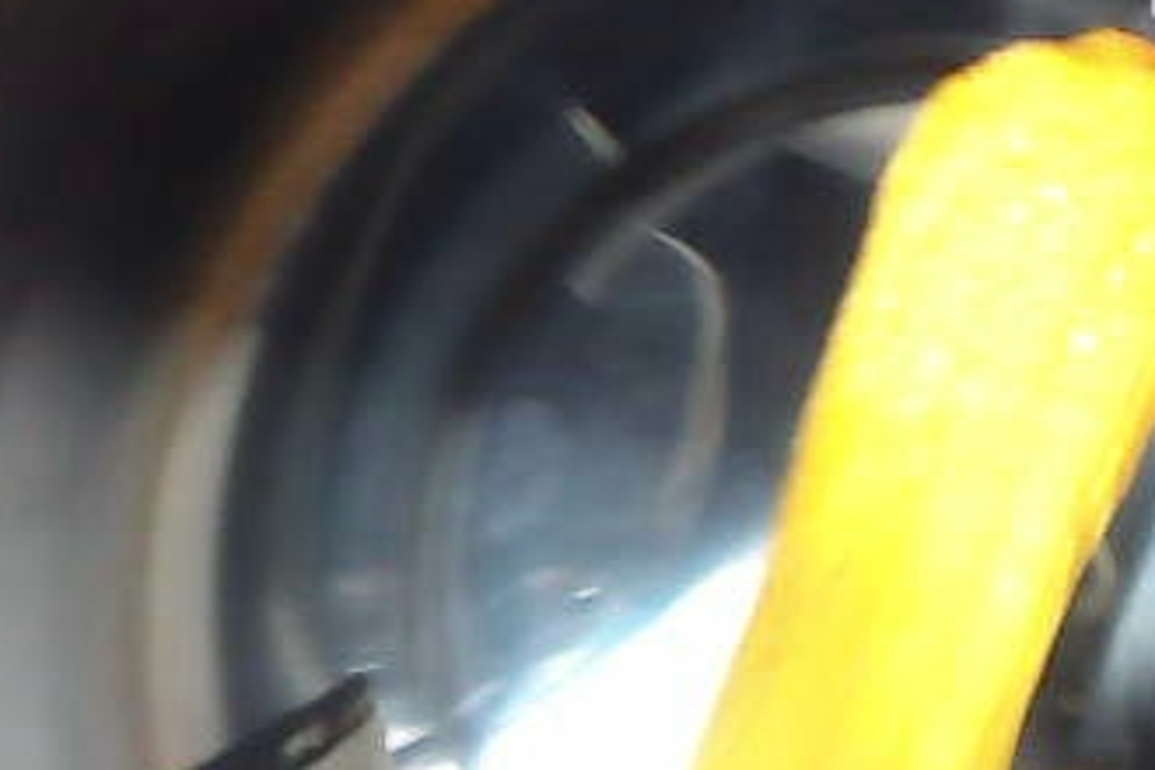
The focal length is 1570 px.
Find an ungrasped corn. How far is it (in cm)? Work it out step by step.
Position in the image: (943, 596)
Opposite edges: (761, 593), (1029, 703)
Span in the image = √((1029 - 761)² + (703 - 593)²) = 290 px
Physical span ≈ 2.8 cm
Distance from the camera = focal length · physical span / span in the image = 1570 · 2.8 / 290 = 15.2 cm
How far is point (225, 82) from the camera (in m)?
0.19
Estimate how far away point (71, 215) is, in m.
0.18
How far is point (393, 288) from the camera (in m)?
0.21
